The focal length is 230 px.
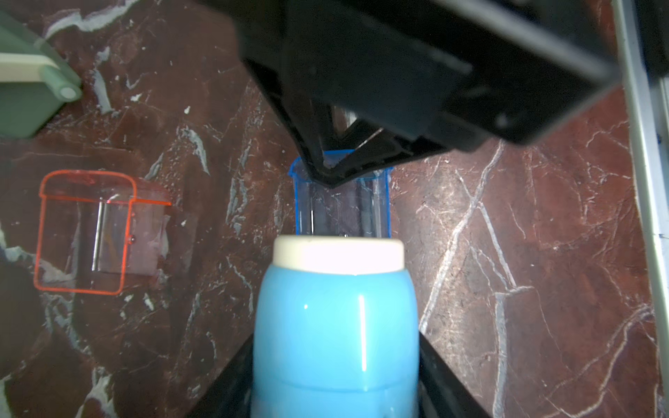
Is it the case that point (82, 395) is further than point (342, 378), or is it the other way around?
point (82, 395)

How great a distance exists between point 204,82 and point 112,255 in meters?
0.127

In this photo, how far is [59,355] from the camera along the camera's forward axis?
0.490 feet

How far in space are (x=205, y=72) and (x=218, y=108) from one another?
29mm

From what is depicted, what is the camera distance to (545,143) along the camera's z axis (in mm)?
153

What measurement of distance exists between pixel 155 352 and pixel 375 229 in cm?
15.7

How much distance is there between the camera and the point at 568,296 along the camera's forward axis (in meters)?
0.141

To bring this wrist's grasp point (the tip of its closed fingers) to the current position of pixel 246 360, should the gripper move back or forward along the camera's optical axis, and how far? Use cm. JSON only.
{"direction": "back", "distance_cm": 1.9}

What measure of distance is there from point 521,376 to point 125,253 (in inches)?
9.96

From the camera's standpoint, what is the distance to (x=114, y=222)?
0.159 m

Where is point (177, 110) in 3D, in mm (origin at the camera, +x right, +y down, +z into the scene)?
(-111, -64, 167)

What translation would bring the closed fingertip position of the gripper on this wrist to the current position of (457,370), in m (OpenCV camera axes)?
(0.073, 0.040, 0.044)

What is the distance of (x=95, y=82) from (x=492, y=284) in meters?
0.304

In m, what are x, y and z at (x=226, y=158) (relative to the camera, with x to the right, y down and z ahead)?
(-0.074, -0.031, 0.161)

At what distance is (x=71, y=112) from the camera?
6.69 inches

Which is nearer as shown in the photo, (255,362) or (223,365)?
(255,362)

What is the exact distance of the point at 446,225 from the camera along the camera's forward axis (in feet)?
0.490

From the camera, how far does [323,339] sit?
63 mm

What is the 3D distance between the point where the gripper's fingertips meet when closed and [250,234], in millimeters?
87

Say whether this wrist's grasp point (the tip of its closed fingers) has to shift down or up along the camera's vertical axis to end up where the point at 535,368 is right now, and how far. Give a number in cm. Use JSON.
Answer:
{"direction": "down", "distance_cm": 3.8}

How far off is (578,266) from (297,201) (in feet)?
0.584

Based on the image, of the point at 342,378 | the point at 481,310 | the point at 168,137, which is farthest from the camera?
the point at 168,137

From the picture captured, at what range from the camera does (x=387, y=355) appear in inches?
2.57

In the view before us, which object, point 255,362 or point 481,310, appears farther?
point 481,310

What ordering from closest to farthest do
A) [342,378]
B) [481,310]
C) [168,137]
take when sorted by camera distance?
1. [342,378]
2. [481,310]
3. [168,137]

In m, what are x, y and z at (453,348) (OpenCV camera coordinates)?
(0.071, 0.079, 0.140)

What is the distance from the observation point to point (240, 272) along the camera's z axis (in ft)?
0.496
